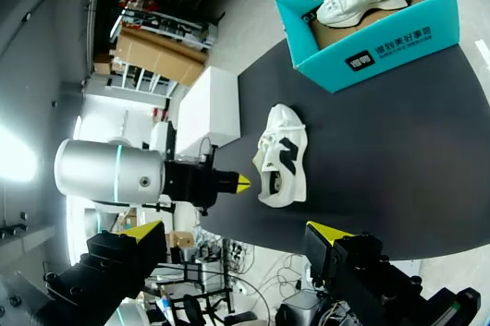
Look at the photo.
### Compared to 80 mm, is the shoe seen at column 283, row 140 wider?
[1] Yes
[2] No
[1] Yes

